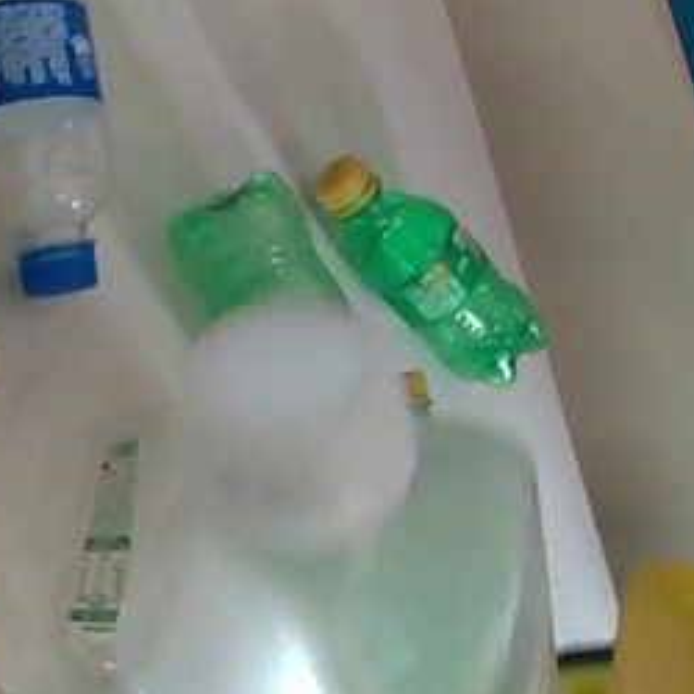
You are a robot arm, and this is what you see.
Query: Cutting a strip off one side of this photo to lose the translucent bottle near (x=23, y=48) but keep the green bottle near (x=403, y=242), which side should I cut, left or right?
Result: Left.
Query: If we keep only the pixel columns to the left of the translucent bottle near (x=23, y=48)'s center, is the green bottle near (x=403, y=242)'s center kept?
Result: No.
